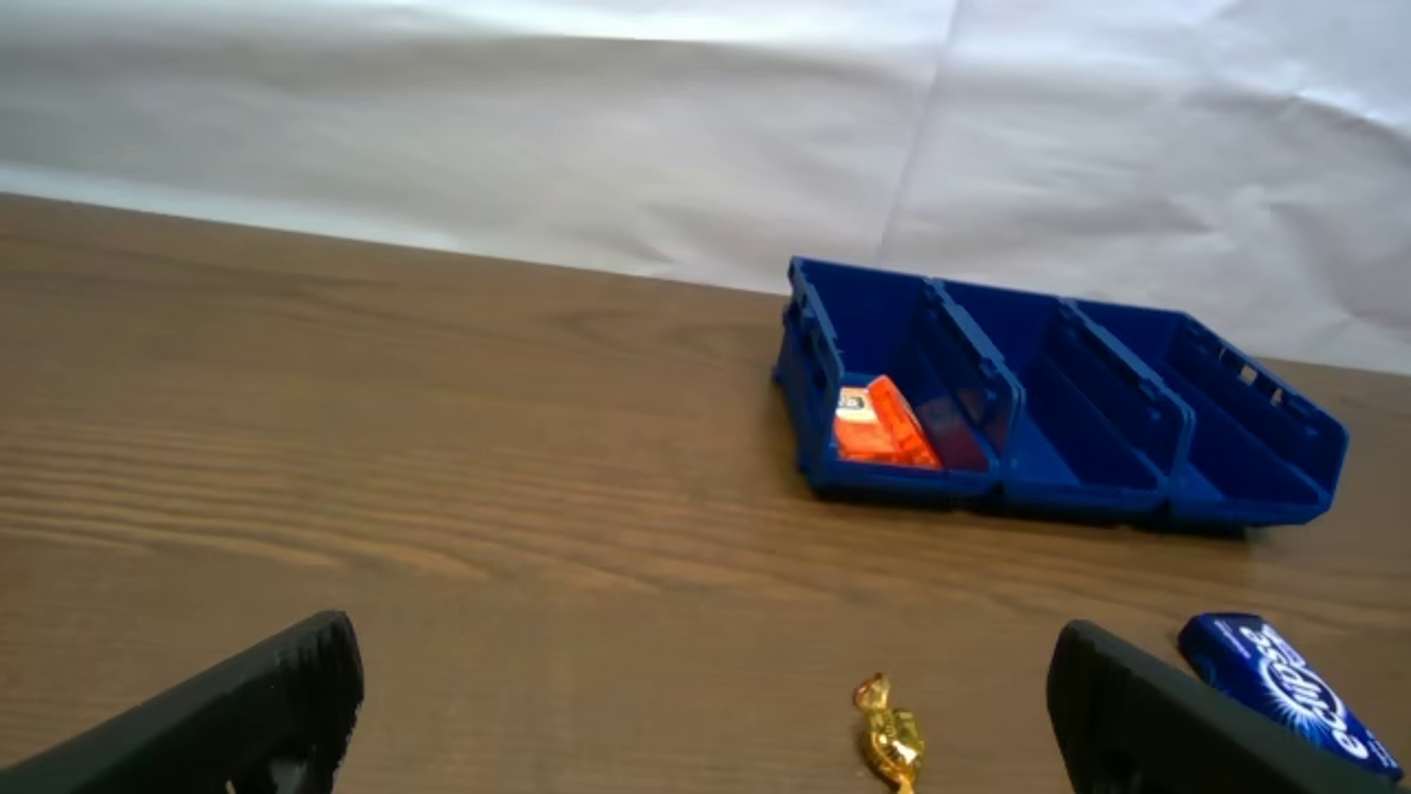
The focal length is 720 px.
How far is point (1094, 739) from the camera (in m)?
0.082
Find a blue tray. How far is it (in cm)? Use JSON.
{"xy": [1099, 415], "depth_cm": 43.5}
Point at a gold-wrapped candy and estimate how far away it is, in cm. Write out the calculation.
Location: (894, 746)
Endpoints: (863, 744), (915, 725)
Apparent span = sqrt((915 - 863)^2 + (744 - 725)^2) = 55 px
True span: about 2.2 cm
Distance = focal length * true span / apparent span = 720 * 2.2 / 55 = 28.8 cm
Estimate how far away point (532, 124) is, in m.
0.532
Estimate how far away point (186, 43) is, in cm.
50.0
